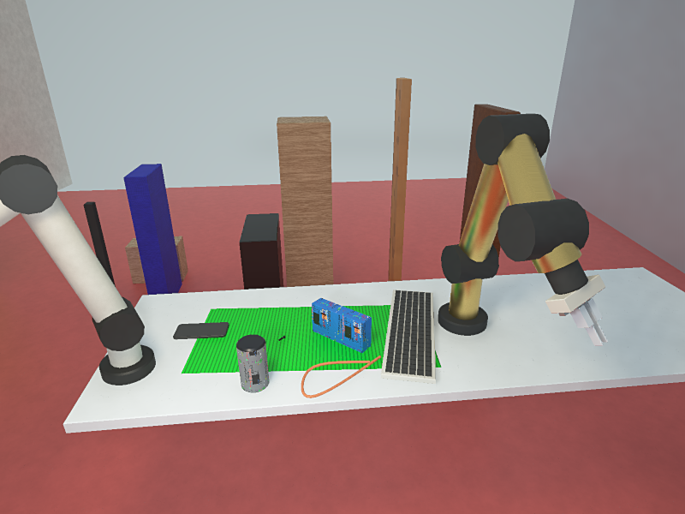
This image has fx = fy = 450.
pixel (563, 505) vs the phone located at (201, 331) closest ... the phone located at (201, 331)
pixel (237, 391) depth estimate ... 1.04 m
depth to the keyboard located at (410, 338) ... 1.21 m
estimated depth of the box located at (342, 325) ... 1.19 m
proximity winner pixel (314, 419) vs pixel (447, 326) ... pixel (447, 326)
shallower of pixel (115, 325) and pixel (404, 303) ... pixel (115, 325)
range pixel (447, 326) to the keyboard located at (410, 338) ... 0.12 m
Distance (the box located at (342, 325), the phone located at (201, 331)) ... 0.40 m
